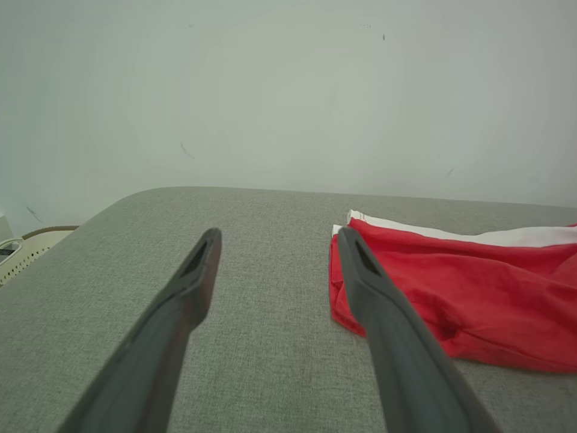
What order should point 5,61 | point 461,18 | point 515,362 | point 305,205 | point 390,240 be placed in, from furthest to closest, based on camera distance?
point 5,61
point 461,18
point 305,205
point 390,240
point 515,362

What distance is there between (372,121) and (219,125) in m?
0.302

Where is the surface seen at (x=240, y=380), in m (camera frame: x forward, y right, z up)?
(0.191, -0.032, -0.108)

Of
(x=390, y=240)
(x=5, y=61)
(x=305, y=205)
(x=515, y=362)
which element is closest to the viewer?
(x=515, y=362)

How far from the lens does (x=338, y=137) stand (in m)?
0.583

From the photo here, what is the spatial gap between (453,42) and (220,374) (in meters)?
0.614

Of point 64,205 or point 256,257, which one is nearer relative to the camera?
point 256,257

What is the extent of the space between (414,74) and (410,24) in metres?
0.083

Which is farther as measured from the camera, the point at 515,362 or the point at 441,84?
the point at 441,84

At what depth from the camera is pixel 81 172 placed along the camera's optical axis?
644mm

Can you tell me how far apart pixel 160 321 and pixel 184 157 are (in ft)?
1.976

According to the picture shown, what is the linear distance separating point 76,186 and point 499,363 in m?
0.809

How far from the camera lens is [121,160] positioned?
0.627m

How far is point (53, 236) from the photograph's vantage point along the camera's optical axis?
27.19 inches

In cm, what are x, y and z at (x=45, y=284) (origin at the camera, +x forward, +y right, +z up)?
(27.4, -24.1, -6.8)

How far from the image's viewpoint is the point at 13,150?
633mm

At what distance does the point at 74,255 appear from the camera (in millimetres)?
312

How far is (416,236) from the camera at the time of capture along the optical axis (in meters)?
0.284

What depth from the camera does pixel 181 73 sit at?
54.8 cm

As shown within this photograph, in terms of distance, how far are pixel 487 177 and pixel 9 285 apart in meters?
0.779

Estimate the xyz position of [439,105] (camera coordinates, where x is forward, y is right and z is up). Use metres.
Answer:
(0.550, 0.281, 0.208)

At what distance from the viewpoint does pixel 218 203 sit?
0.416 meters

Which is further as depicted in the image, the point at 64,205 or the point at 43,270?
the point at 64,205
